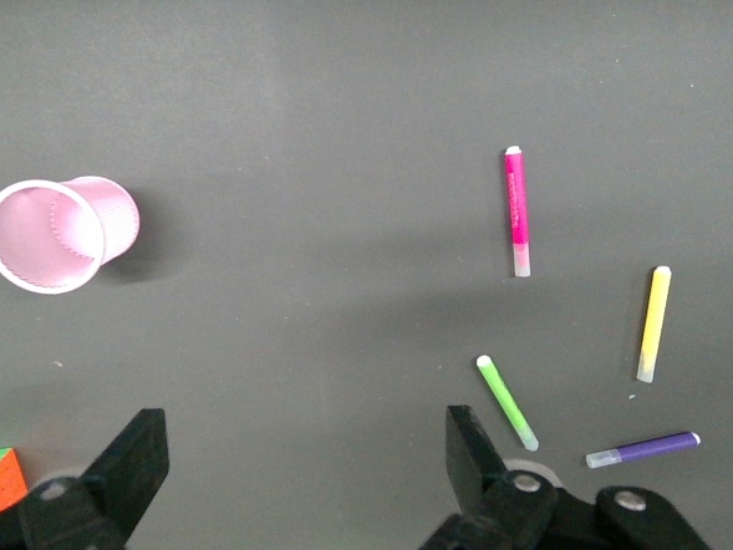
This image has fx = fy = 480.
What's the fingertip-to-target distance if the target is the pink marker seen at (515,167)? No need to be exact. Distance is 39 cm.
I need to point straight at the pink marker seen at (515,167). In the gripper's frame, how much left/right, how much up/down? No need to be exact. Go 18 cm right and 12 cm up.
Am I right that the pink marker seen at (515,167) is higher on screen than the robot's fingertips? Yes.
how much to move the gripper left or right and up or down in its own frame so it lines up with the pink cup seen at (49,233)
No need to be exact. Shift 26 cm left and 6 cm up.
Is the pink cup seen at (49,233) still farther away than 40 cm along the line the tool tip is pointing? No
